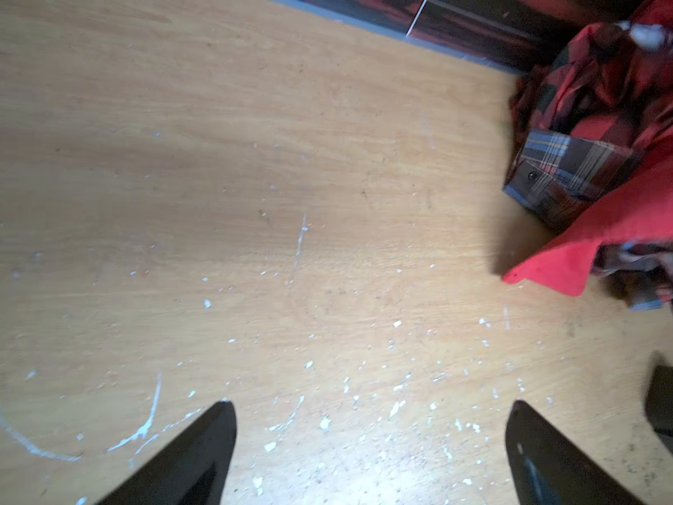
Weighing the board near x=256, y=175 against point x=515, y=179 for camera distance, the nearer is the board near x=256, y=175.
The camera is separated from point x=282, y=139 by 327 mm.
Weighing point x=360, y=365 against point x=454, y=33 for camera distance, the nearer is point x=360, y=365.
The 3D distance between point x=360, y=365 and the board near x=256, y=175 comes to 215 mm.
